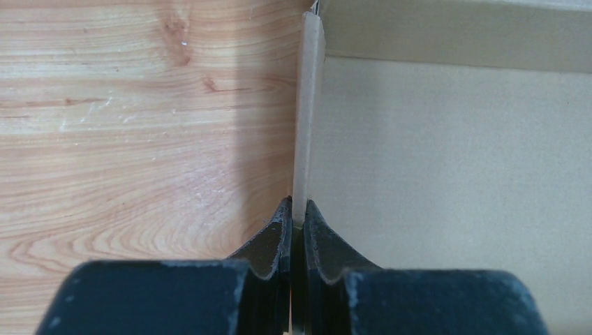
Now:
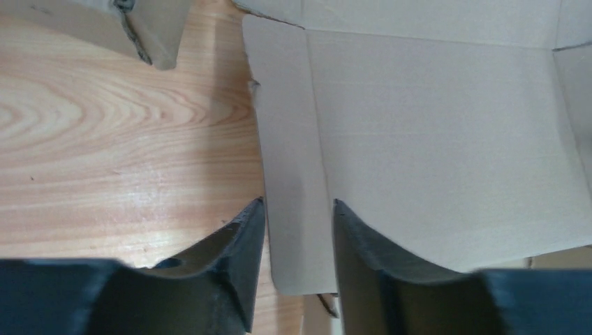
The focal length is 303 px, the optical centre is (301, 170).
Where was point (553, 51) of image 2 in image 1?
out of view
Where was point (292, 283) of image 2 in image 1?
moved
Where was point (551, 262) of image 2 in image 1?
out of view
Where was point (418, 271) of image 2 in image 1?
on the gripper
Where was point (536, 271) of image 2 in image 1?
on the gripper
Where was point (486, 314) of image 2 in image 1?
on the gripper
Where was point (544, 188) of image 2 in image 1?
out of view
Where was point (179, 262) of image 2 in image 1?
on the gripper
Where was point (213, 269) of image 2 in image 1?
on the gripper
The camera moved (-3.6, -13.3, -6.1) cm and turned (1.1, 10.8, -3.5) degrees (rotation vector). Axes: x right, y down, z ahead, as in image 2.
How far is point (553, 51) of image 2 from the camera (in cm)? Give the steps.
Same point in image 1: out of view, so can't triangulate
Depth ≈ 28.8 cm
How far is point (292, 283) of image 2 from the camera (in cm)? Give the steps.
Same point in image 1: it moved, so can't triangulate
Depth ≈ 17.0 cm
